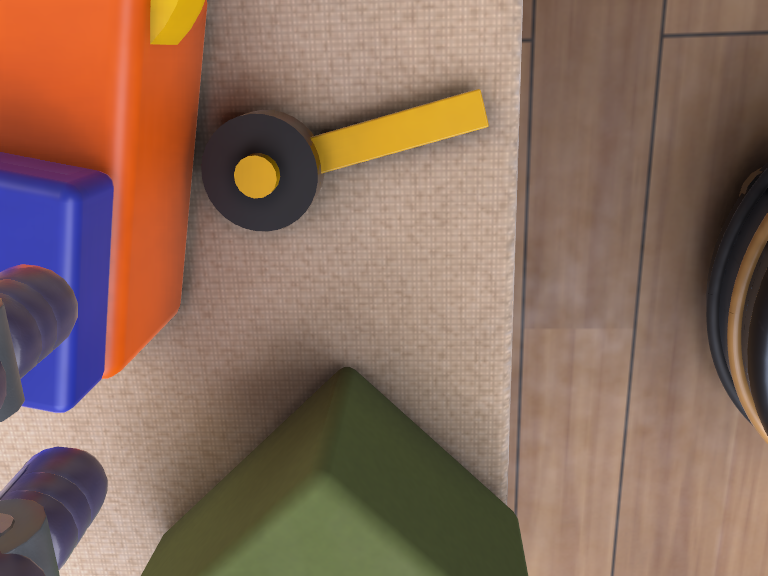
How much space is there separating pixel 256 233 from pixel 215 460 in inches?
5.58

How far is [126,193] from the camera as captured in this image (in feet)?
0.90

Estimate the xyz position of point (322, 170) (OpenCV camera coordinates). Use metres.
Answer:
(-0.030, -0.057, 0.340)

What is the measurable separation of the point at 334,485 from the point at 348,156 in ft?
0.50

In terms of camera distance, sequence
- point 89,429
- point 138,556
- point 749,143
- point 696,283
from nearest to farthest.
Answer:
point 89,429
point 138,556
point 749,143
point 696,283

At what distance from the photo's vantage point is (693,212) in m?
1.06

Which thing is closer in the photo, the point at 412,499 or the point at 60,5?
the point at 60,5

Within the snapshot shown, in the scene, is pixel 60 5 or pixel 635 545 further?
pixel 635 545

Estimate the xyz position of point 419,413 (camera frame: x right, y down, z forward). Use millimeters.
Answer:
(20, 70, 392)

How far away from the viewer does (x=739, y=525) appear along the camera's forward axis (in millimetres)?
1232

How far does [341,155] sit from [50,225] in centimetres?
14.3

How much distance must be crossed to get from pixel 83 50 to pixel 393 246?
0.558 feet

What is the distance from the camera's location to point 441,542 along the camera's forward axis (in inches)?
12.37

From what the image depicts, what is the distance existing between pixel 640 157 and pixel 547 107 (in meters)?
0.16

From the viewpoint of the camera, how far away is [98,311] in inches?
10.66

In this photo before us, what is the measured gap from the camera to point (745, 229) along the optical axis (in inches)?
37.55

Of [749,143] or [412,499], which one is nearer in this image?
[412,499]

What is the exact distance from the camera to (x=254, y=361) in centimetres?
38.8

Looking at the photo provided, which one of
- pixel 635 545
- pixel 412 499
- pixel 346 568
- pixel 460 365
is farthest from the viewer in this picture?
pixel 635 545

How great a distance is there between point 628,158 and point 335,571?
0.90 metres

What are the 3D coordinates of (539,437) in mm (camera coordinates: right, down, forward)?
(267, 257, 1201)

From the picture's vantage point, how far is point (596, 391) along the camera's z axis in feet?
3.83

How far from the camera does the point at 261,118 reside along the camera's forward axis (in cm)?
32.3
